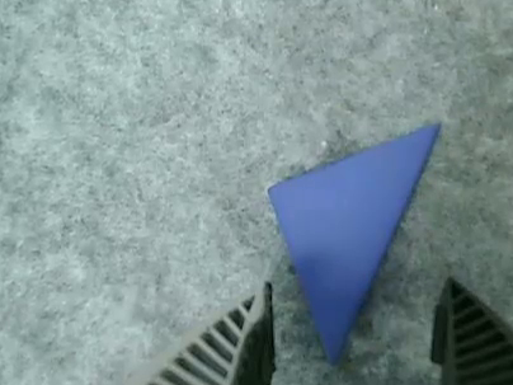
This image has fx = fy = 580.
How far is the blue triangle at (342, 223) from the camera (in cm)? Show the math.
True size ≈ 2.9 cm
Edge pixels: (268, 190), (391, 245)
Size in pixels = √((391 − 268)² + (245 − 190)²) = 135 px
Distance = focal length × true size / size in pixels = 580 × 2.9 / 135 = 12.5 cm
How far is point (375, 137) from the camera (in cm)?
13.5
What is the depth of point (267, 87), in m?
0.137
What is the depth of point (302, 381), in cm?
13.1
